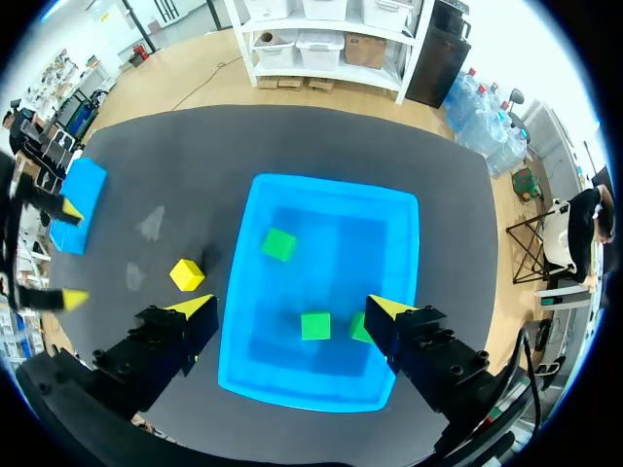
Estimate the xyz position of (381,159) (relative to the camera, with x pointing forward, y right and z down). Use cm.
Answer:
(27.4, 12.0, -10.0)

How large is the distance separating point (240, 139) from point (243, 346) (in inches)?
11.81

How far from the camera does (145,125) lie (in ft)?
1.17

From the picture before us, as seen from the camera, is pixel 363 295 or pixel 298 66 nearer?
pixel 363 295

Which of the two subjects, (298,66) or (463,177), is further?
(298,66)

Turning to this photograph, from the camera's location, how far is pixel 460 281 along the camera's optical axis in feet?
0.73

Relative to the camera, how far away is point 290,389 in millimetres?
171

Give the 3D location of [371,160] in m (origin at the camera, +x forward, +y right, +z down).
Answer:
(0.275, 0.104, -0.097)

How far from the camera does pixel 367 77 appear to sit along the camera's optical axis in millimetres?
1040

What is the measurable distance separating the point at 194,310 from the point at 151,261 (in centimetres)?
27.0

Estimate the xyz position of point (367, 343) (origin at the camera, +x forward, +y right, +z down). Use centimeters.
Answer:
(21.2, 8.3, 14.2)

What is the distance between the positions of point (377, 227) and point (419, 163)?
13.2 centimetres

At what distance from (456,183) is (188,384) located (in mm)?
528

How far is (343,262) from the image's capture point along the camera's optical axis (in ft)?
0.79

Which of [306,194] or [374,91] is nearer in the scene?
[306,194]

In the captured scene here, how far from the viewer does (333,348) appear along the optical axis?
215 mm

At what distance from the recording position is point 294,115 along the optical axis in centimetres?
30.7

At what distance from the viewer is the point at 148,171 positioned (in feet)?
1.03

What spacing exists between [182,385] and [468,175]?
0.58 m

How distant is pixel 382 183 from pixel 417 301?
16.6 cm

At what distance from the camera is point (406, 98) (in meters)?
1.16

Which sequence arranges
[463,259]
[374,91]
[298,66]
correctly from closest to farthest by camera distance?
[463,259]
[298,66]
[374,91]

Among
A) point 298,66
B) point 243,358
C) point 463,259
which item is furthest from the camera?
point 298,66
